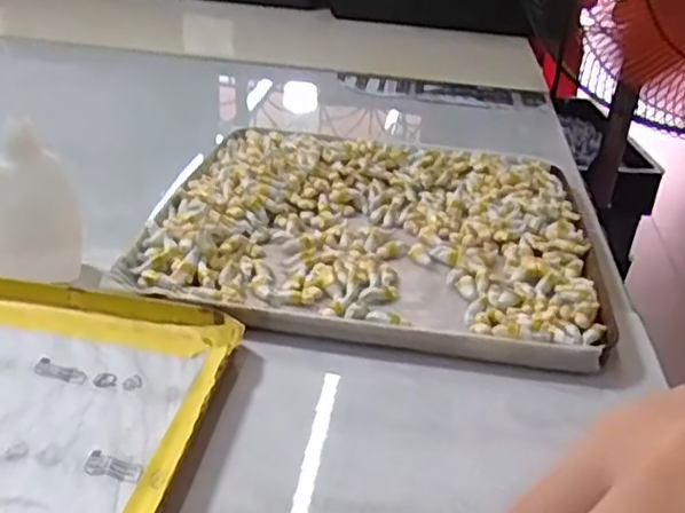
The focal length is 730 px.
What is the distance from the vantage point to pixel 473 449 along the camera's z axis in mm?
281

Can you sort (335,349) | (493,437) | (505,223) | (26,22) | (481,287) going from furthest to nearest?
(26,22) > (505,223) > (481,287) > (335,349) > (493,437)

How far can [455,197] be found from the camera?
1.507ft

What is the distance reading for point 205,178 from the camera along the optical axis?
0.45 metres

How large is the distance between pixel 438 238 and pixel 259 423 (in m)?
0.18

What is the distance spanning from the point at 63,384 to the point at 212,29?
0.76 meters

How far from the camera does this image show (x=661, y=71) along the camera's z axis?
0.69m

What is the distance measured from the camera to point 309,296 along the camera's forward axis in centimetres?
35.4

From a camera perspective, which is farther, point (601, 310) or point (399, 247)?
point (399, 247)

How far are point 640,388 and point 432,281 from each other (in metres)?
0.11

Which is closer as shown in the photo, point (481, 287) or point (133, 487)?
point (133, 487)

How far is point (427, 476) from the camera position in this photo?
10.52 inches

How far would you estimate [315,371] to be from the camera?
31.4 centimetres

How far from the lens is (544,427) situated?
0.960ft

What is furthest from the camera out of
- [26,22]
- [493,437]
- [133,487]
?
[26,22]

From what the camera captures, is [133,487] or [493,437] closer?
[133,487]

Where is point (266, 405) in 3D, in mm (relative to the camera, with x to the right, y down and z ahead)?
(-31, 60, 291)

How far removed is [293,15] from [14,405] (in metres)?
0.75

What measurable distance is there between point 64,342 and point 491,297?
7.90 inches

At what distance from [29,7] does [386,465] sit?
3.222 ft

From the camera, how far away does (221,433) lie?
0.27 m

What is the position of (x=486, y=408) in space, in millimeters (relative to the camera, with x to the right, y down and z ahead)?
(60, 63, 302)

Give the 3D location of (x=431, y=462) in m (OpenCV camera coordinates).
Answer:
(0.033, 0.078, 0.274)
